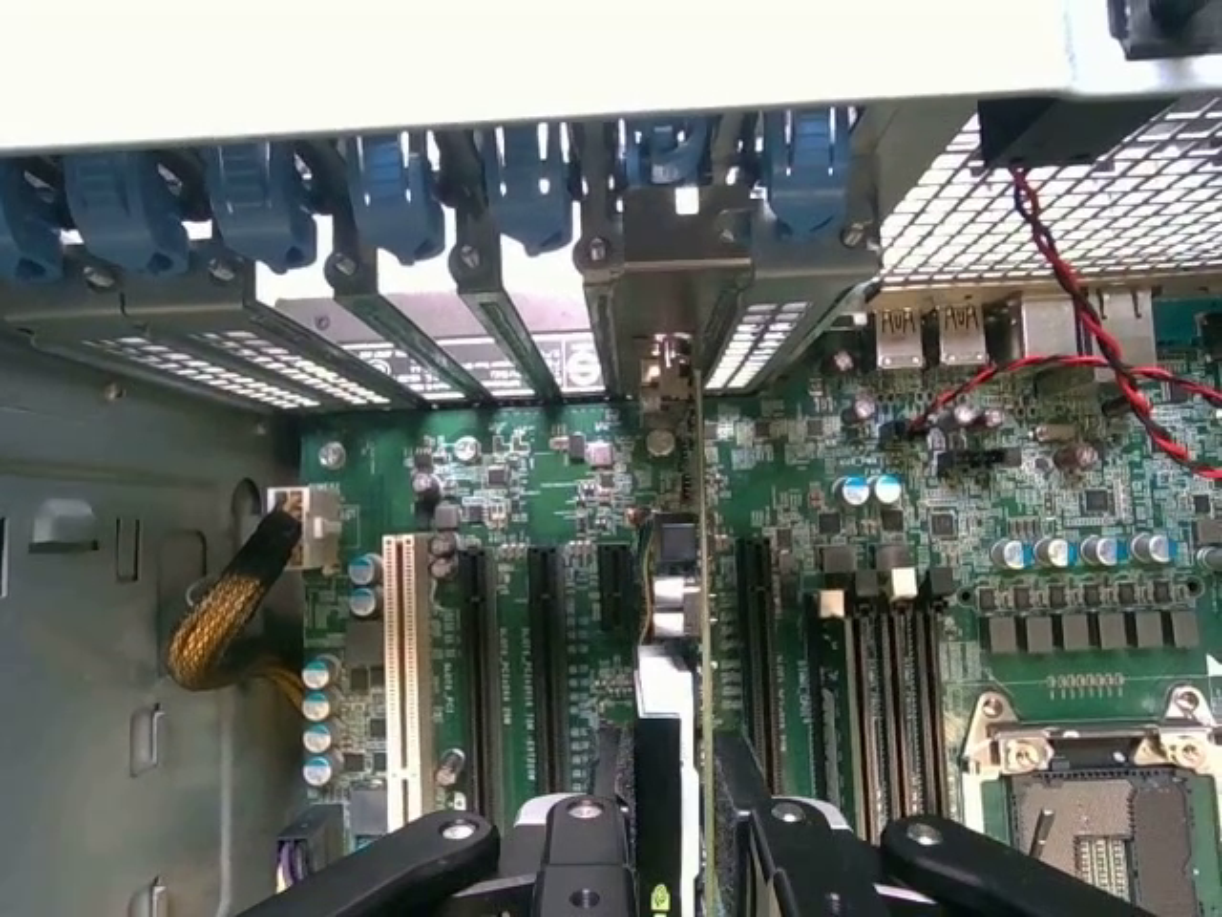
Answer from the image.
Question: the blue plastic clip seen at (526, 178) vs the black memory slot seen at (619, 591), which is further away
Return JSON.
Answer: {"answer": "black memory slot"}

